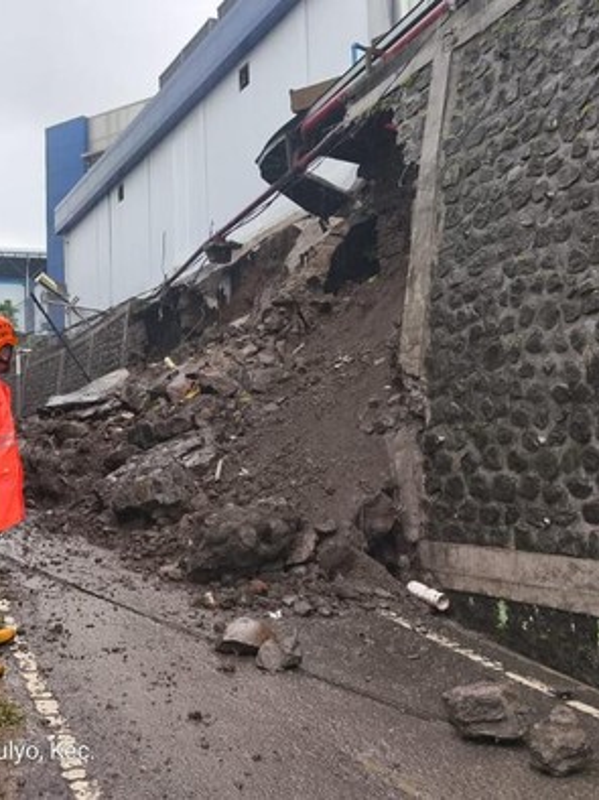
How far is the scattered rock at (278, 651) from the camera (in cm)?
490.2
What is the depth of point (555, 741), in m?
3.719
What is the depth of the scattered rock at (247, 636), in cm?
505.9
